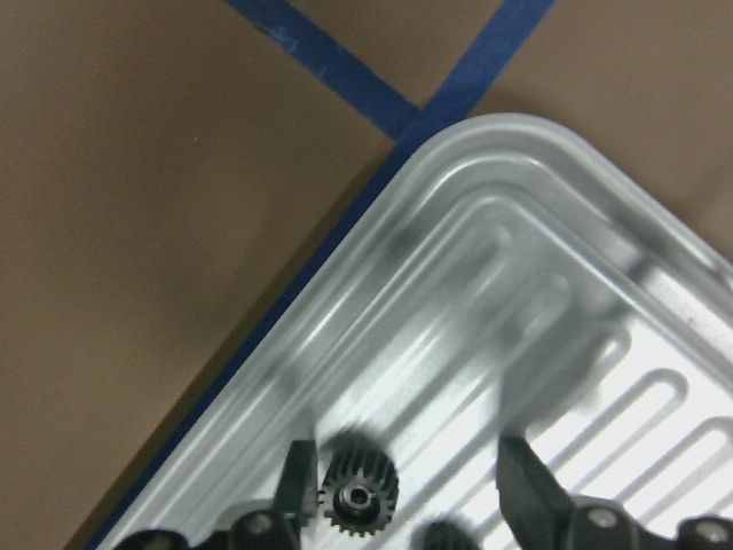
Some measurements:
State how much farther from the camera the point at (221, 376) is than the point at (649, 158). Roughly 2.7 cm
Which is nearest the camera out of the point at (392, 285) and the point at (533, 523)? The point at (533, 523)
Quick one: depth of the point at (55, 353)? Roughly 16.4 cm
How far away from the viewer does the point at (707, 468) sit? Roughly 14.4 cm
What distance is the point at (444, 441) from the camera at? Roughly 15.2 cm
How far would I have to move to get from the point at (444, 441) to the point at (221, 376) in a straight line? Roughly 6.8 cm
